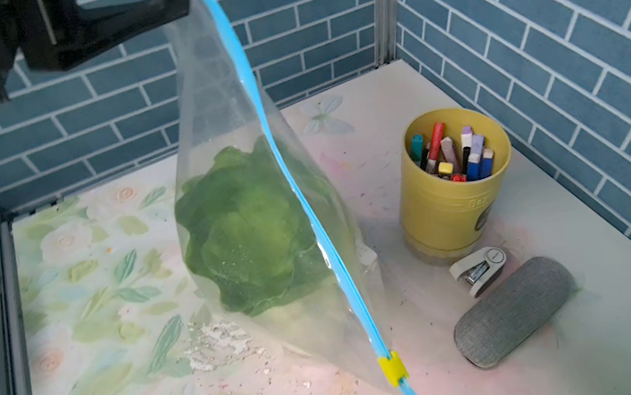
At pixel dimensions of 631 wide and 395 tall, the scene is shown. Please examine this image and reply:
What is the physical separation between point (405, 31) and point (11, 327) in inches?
29.42

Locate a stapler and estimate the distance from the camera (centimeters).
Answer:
[477, 268], 46.5 centimeters

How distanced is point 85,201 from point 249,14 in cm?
37.1

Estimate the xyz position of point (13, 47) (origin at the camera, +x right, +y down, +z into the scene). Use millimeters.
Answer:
(-138, -65, 207)

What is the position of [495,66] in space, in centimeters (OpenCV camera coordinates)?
(28.8, -19.2, 60.2)

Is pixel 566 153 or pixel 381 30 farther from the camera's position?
pixel 381 30

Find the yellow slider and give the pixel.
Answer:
(391,367)

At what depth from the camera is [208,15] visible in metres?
0.239

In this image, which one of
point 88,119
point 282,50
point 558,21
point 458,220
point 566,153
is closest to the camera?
point 458,220

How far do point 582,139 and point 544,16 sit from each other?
0.537 feet

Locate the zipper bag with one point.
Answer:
(210, 94)

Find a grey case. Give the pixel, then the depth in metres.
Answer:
(514, 312), 0.412 metres

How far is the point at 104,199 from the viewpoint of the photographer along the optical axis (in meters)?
0.637

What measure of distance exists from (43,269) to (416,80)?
2.155 feet

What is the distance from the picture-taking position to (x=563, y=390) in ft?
1.272

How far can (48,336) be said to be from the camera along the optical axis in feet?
1.652

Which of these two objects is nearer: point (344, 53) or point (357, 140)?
point (357, 140)

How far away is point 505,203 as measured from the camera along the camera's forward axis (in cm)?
55.0

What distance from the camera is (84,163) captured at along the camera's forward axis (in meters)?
0.691

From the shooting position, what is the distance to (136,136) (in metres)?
0.705

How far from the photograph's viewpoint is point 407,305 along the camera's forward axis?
0.469 meters
